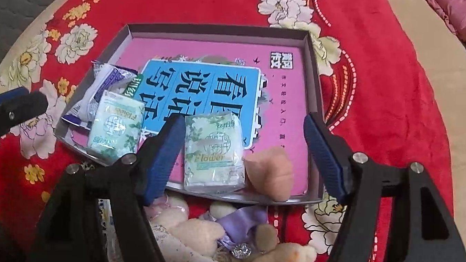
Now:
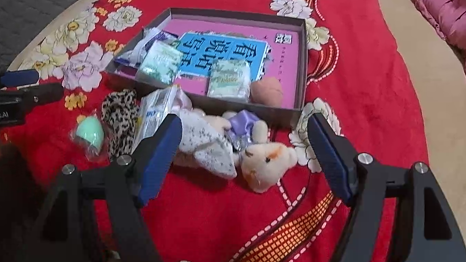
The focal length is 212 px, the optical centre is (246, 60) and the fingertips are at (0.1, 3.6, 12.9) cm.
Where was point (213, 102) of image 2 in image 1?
[196, 197]
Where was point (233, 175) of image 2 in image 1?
out of view
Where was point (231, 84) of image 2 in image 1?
[216, 165]
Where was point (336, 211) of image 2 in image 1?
out of view
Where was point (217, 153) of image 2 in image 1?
out of view
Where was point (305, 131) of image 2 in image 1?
[323, 213]
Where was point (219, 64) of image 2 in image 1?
[195, 126]
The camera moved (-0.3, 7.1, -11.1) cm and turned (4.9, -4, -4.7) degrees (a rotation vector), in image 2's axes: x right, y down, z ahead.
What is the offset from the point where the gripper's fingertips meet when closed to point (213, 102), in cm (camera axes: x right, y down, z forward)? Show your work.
Same point in image 1: (196, 197)
Lens distortion: too large to triangulate
Depth by eye ≈ 25.0 cm
Right of the camera = (x − centre x) × depth / focal length = (213 − 246) × 25.0 / 212 = -3.9 cm
Down from the camera = (y − centre y) × depth / focal length = (102 − 60) × 25.0 / 212 = 5.0 cm
Offset = (right, down, depth) − fingertips = (-3.9, 5.0, 25.0) − (0.1, 3.6, 12.9) = (-4.0, 1.4, 12.1) cm
Is that point where the fingertips would close? no
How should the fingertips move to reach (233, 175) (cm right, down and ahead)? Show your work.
Same point in image 1: out of view, so can't triangulate
Depth by eye ≈ 17.6 cm
Right of the camera ≈ -1.2 cm
Down from the camera ≈ 10.6 cm
Offset = (right, down, depth) − fingertips = (-1.2, 10.6, 17.6) − (0.1, 3.6, 12.9) = (-1.3, 7.0, 4.7) cm
Is that point where the fingertips would close? no
